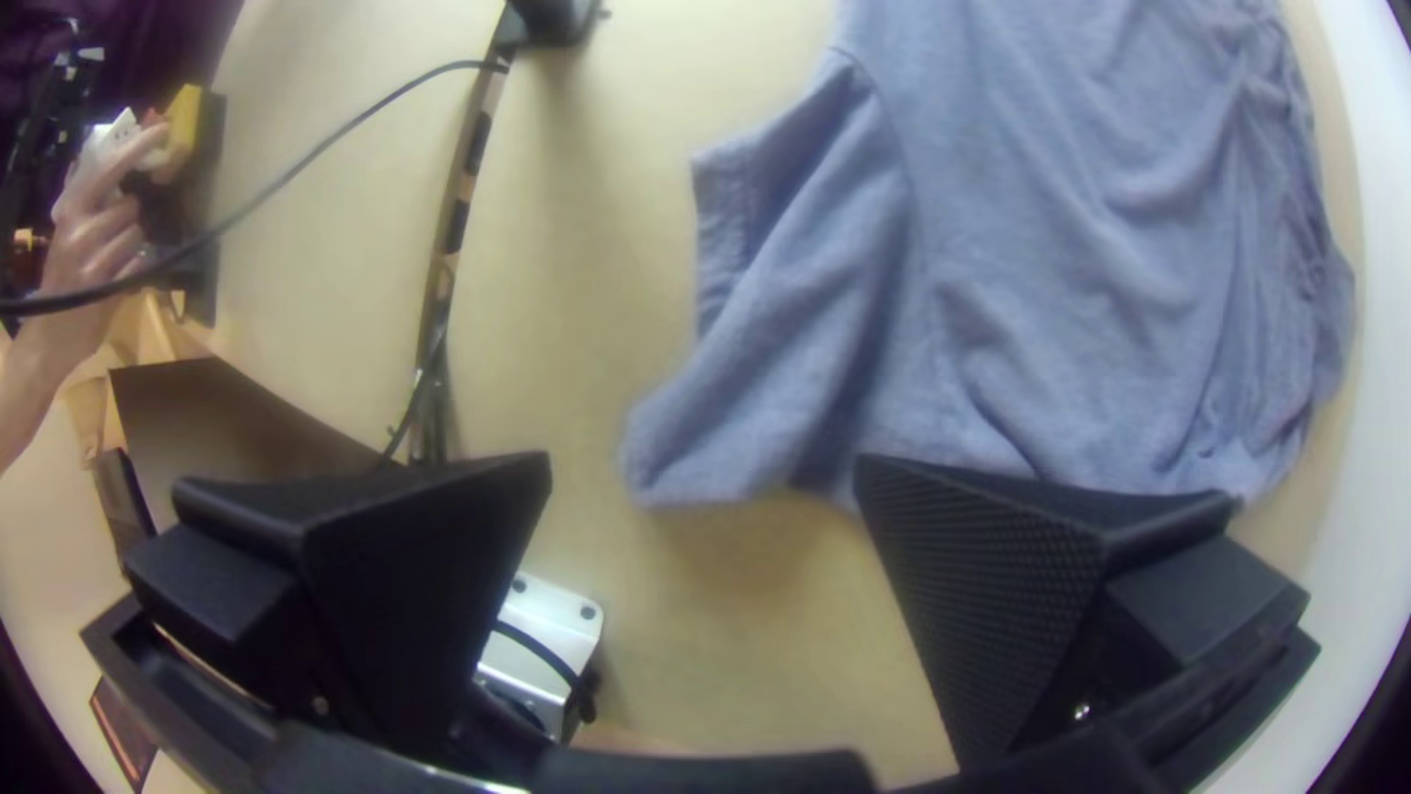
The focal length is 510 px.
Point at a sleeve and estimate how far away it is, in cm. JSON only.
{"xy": [747, 425], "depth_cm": 19.4}
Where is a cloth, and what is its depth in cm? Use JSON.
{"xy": [1026, 277], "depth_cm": 19.6}
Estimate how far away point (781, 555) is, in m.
0.217
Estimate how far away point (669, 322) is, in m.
0.217
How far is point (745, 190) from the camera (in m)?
0.199
